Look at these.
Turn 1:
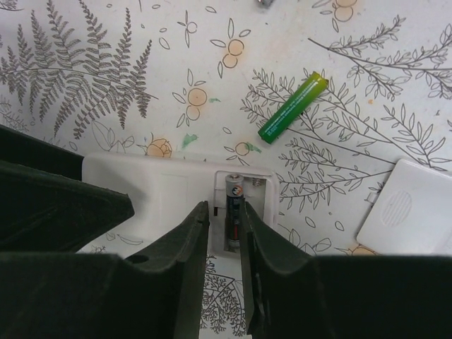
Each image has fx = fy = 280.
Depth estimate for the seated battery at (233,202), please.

15.2 cm

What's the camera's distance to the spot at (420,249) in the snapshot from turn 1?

13.9 cm

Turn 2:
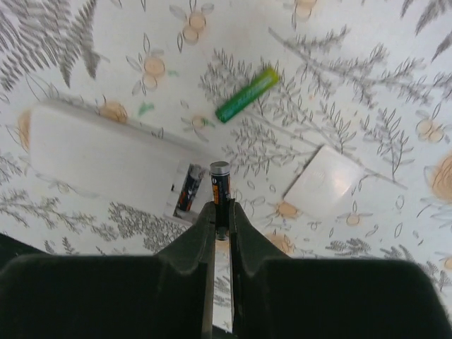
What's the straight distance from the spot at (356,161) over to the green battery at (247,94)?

8.6 cm

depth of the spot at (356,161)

18.2 cm

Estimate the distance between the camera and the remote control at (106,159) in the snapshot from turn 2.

17.9 cm

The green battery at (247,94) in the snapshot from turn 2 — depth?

16.1 cm

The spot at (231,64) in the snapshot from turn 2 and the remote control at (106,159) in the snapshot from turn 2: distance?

9.9 cm

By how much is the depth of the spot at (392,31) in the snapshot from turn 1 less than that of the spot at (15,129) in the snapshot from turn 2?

6.4 cm

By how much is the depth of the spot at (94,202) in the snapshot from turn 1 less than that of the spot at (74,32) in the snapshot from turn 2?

2.6 cm

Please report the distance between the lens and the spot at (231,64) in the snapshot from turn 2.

16.3 cm

